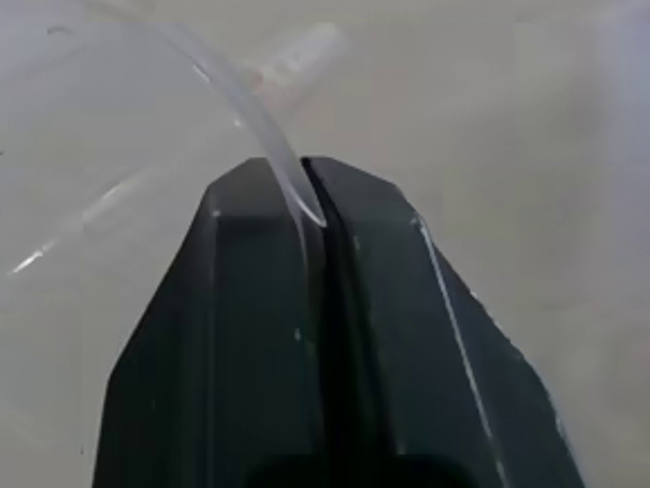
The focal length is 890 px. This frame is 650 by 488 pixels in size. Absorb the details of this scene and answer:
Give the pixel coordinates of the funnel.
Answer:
(59, 118)

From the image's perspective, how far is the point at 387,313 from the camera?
2.70 inches

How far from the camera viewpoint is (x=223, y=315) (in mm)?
66

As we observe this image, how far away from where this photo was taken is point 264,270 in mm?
70

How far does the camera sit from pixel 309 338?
6.6cm

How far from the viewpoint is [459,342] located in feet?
0.223

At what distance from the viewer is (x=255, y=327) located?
0.215 feet

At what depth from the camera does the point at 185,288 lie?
6.9 centimetres
